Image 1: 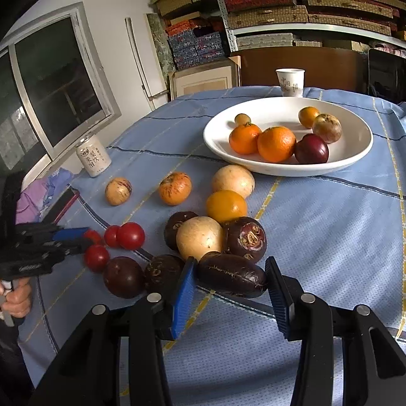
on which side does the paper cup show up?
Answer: right
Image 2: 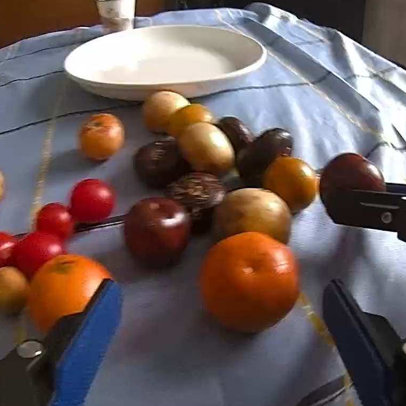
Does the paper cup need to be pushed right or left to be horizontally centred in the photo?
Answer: right
